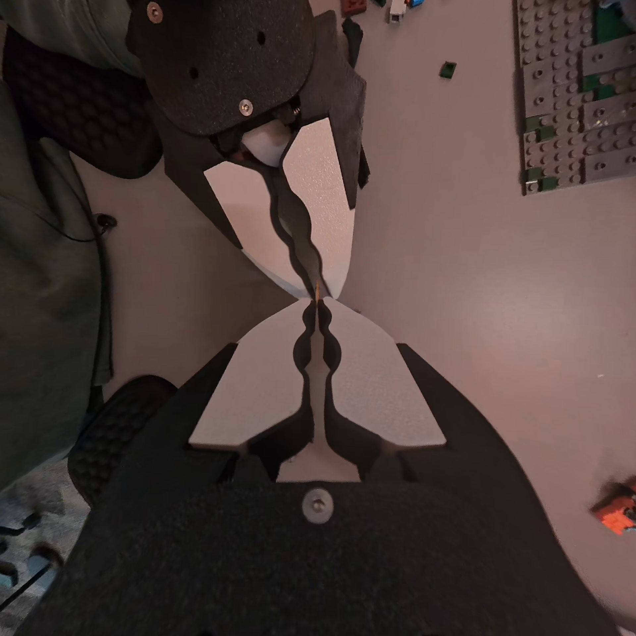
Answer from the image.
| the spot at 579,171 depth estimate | 177 millimeters |
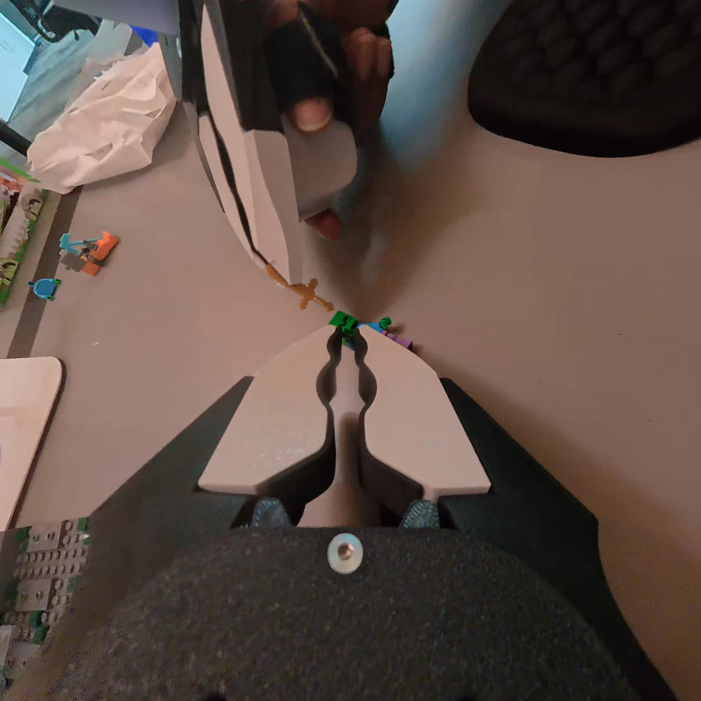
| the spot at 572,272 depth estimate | 129 millimeters |
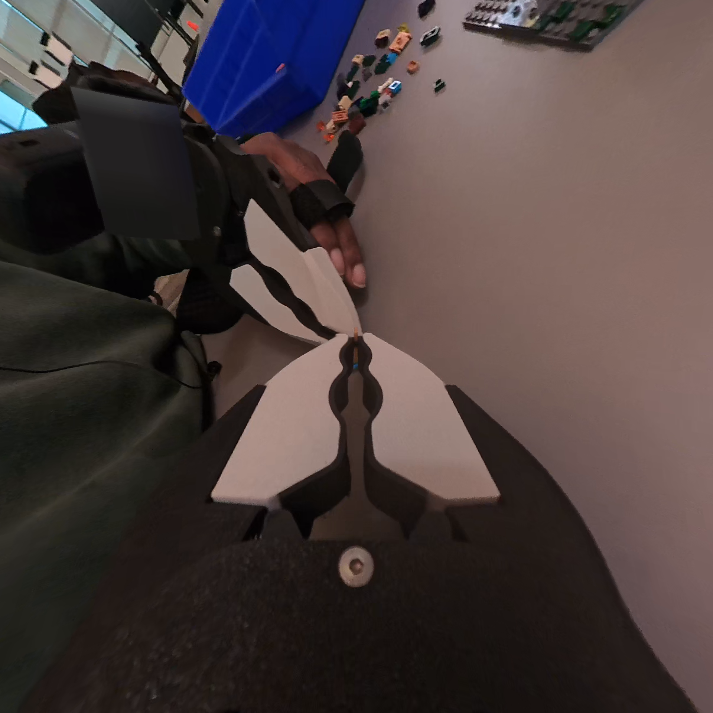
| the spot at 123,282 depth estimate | 368 millimeters |
